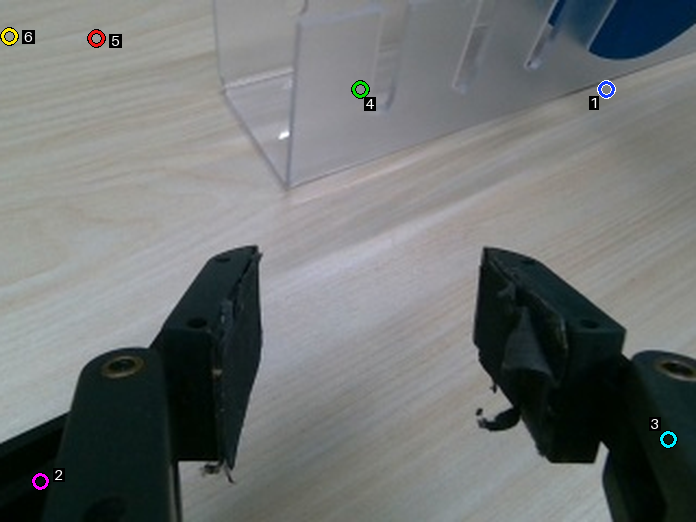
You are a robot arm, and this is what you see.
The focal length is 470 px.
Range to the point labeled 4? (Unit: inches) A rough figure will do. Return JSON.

{"answer_in": 6}

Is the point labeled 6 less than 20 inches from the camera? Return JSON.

{"answer": true}

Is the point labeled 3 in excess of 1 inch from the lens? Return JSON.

{"answer": true}

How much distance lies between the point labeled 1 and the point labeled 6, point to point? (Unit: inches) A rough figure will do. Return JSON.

{"answer_in": 12}

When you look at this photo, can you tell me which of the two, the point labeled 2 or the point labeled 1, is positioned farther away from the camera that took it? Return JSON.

{"answer": "point labeled 1"}

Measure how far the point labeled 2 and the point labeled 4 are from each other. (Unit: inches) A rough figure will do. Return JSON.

{"answer_in": 5}

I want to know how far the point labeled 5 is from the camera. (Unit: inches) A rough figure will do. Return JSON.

{"answer_in": 8}

